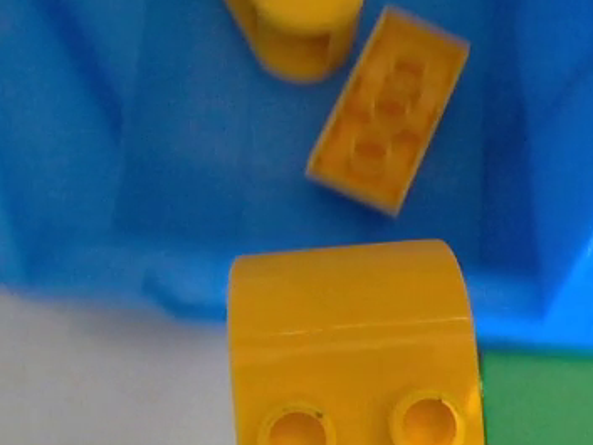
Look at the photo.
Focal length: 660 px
Between the spot at (57,326) and the spot at (199,284), the object deeper in the scene is the spot at (57,326).
Relative to the camera, the spot at (152,294) is deeper than the spot at (362,259) by 75 millimeters.
Looking through the camera, the spot at (52,49) is about 169 millimeters away.
A straight line from the spot at (158,111) to the spot at (52,49) would be 68 millimeters long.
Taking depth into account, the spot at (74,14) and the spot at (152,294) are 75 millimeters apart.
The spot at (158,111) appears at a camera distance of 236 millimeters.
From the lens, the spot at (74,14) is about 180 millimeters away.
